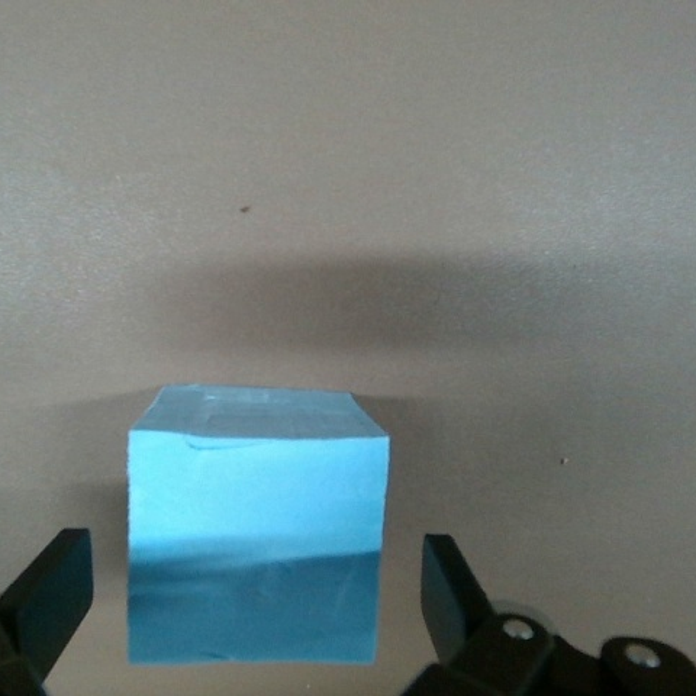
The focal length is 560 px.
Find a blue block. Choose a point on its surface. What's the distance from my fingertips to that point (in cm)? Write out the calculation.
Where the fingertips would meet: pixel (257, 566), depth ≈ 16.4 cm
Blue block: pixel (257, 500), depth ≈ 12.3 cm
Ahead = object depth − fingertip depth = 12.3 − 16.4 = -4.1 cm
Right of the fingertips ≈ 0.3 cm
Down from the fingertips ≈ -3.0 cm
Distance = √(ahead² + right² + down²) = √((-4.1)² + 0.3² + (-3.0)²) = 5.1 cm
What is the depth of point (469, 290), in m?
0.18
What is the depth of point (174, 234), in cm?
17.1
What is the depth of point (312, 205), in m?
0.17
